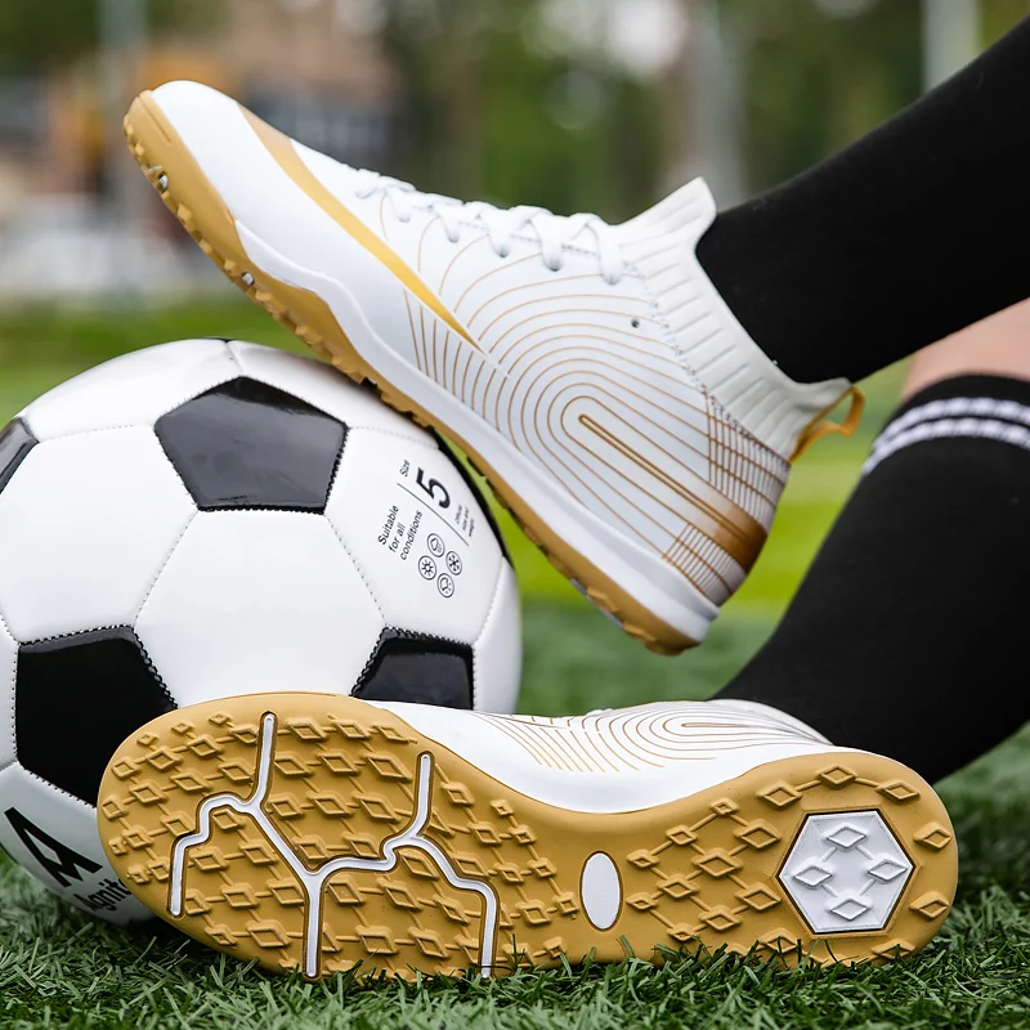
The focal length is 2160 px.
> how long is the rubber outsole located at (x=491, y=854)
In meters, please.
Around 0.270 metres, longest side.
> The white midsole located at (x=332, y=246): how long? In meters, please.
It's 0.292 metres long.
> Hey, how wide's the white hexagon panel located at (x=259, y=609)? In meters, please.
Maybe 0.080 metres.
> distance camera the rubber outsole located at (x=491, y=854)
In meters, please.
0.687 metres or so.
